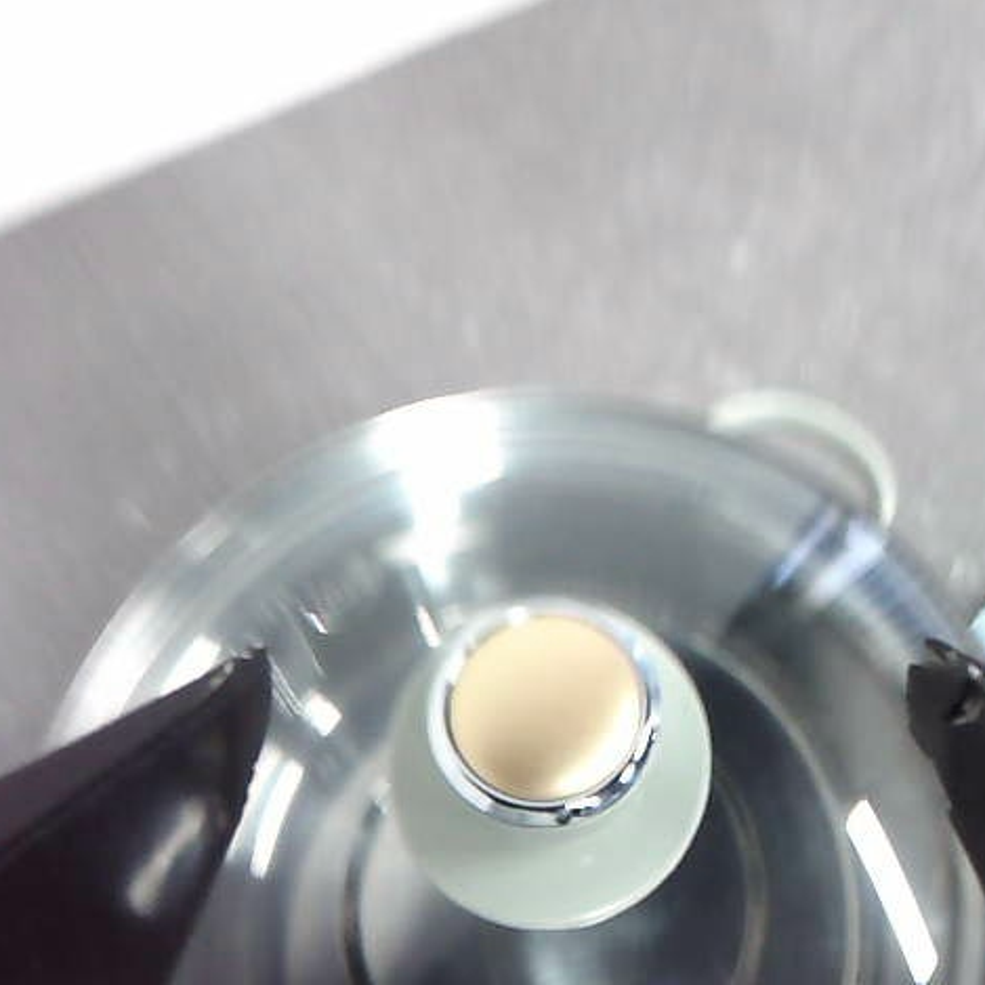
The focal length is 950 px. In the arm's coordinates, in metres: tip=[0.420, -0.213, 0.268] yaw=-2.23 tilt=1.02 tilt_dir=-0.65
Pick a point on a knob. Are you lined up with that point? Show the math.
Knob: at (549, 765)
Spot straight below the gripper: (602, 823)
Offset right in the image ≈ -0.010 m
Offset up in the image ≈ 0.010 m
Image right, in the arm's axes = (cos(yaw), sin(yaw)) = (cos(-2.23), sin(-2.23)) = (-0.612, -0.790)
Image up, in the arm's axes = (-sin(yaw), cos(yaw)) = (0.790, -0.612)
Move = offset right * image right + offset up * image up = -0.010 * (-0.612, -0.790) + 0.010 * (0.790, -0.612) = (0.014, 0.002) m
Goal = tip + move = (0.420, -0.213) + (0.014, 0.002) = (0.434, -0.211) m
Length of the move = sqrt(0.014^2 + 0.002^2) = 0.014 m
Lined up (within 0.02 m)? 0.014 < 0.02, so yes
